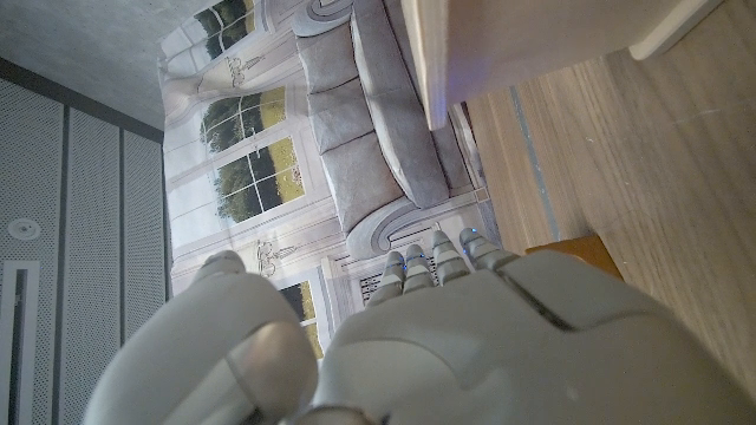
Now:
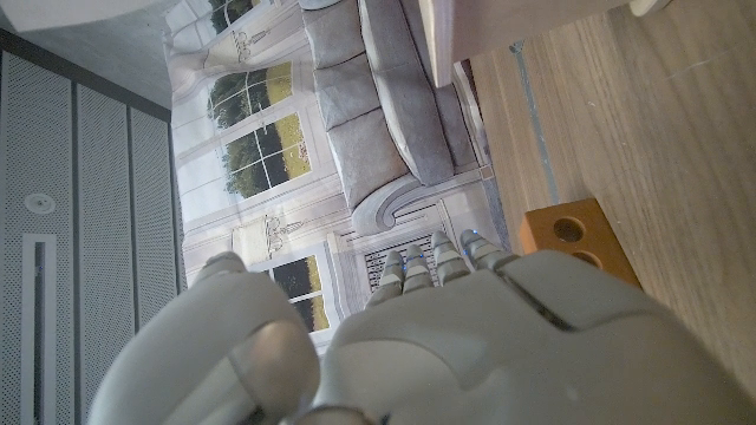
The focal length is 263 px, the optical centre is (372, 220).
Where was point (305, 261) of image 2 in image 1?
[298, 287]
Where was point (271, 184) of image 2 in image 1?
[263, 208]
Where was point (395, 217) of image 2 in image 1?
[390, 241]
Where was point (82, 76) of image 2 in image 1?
[75, 100]
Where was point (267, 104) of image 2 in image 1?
[261, 128]
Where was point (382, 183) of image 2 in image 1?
[376, 206]
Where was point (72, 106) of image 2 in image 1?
[64, 130]
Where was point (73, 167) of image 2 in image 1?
[62, 190]
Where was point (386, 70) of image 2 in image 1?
[380, 94]
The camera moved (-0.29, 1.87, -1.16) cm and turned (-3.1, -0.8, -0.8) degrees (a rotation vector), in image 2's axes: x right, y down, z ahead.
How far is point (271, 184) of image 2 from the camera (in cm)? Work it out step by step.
Match in image 1: (263, 208)
Lens distortion: small
With the camera's turn undone = (263, 208) rotated by (3.1, 0.8, 0.8) degrees = (267, 192)
Parallax in y = 192 − 184 = 8 px, too small to triangulate
Depth by eye ≈ 70.0 cm
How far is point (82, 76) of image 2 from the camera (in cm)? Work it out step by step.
Match in image 1: (75, 100)
Lens distortion: small, but non-square pixels can throw off triangulation
Depth by eye ≈ 115.8 cm
